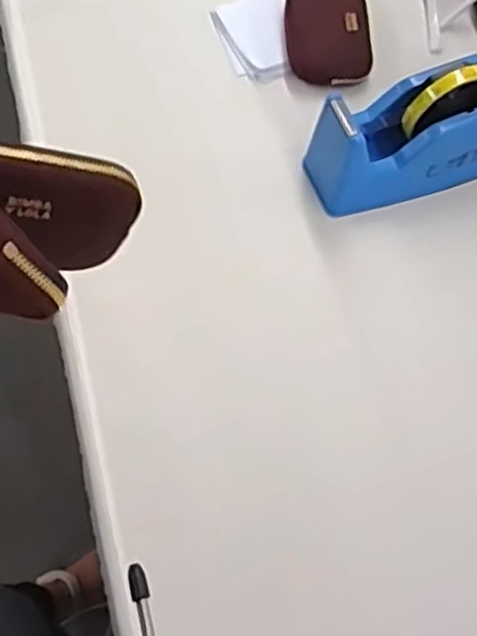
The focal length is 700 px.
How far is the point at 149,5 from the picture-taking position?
76.3 centimetres

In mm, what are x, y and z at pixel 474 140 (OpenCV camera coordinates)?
(207, -155, 616)

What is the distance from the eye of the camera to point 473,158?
2.079 feet

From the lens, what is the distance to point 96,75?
29.04 inches

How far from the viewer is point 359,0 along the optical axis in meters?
0.72

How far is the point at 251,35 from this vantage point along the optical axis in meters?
0.72

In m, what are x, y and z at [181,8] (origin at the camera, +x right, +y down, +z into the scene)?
(-0.061, -0.329, 0.762)

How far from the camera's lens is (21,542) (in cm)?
128.3

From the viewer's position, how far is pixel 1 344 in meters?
1.46

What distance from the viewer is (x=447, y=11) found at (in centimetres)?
74.7

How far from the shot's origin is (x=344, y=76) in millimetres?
703
